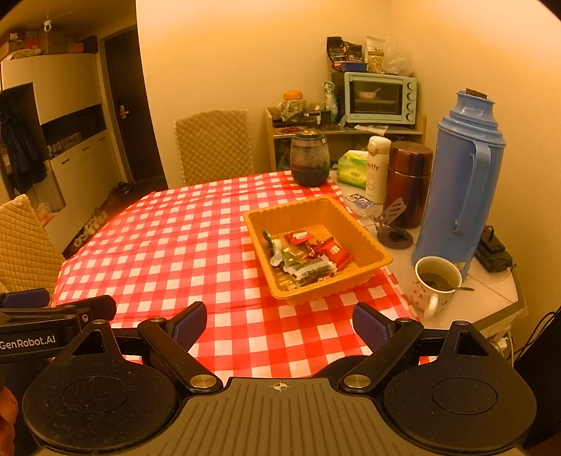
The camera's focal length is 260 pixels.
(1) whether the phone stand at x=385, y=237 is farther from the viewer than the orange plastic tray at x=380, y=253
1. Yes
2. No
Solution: 1.
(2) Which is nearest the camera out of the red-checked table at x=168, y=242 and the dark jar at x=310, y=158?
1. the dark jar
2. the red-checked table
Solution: 2.
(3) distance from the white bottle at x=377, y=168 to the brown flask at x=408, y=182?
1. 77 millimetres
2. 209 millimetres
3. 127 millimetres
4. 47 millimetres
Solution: 3.
